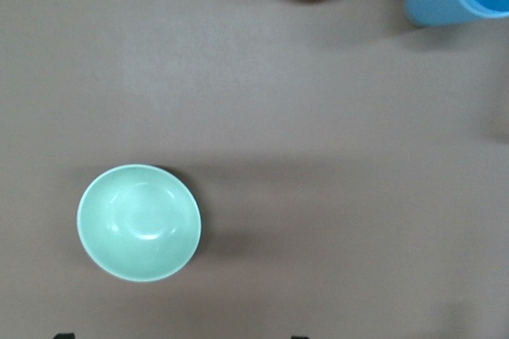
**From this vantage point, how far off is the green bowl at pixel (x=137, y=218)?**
Close to 44.2 cm.

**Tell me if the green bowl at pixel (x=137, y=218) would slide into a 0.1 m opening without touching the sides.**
nope

